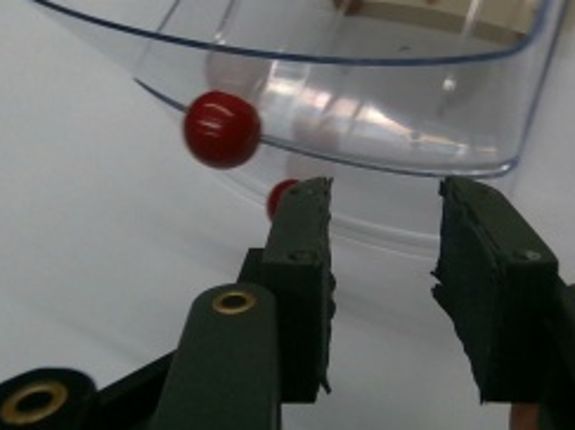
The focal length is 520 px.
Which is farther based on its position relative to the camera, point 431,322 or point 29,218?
point 29,218

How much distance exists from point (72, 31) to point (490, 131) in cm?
23.8

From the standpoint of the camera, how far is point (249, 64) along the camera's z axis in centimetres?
25.2

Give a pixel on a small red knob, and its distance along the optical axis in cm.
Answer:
(223, 126), 11.1 cm

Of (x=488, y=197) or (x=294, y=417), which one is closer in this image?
(x=488, y=197)

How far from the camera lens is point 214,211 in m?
0.21

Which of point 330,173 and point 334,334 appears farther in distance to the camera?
point 330,173

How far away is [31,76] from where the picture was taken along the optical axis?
28.4cm

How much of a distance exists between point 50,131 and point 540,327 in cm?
24.5

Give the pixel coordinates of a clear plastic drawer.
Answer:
(318, 22)

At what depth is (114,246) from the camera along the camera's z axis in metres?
0.21

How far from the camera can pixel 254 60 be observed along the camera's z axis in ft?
0.83

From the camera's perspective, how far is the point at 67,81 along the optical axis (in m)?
0.28

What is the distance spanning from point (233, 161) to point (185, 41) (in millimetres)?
170

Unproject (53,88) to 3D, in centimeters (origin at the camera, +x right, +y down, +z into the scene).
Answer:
(-11.9, -6.5, 27.4)

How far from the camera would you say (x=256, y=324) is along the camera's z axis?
2.62 inches

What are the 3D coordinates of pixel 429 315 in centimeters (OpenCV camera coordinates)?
(4.6, 3.3, 16.5)

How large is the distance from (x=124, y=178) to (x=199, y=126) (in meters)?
0.13

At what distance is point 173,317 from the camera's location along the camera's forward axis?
7.33 inches
